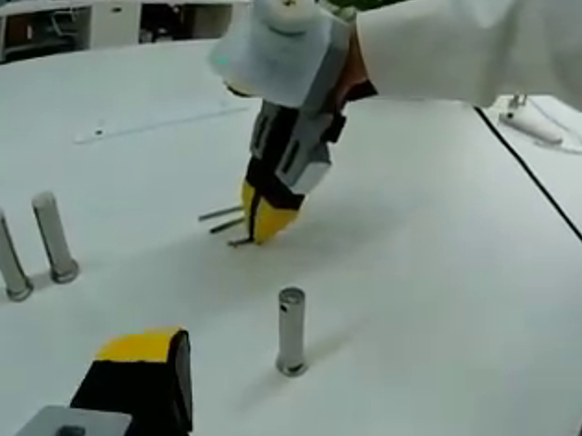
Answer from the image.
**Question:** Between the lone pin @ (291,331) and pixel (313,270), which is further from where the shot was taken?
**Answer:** Pixel (313,270).

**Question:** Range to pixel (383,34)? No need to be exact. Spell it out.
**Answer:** Twenty-three centimetres.

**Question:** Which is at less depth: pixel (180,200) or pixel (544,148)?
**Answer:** Pixel (180,200).

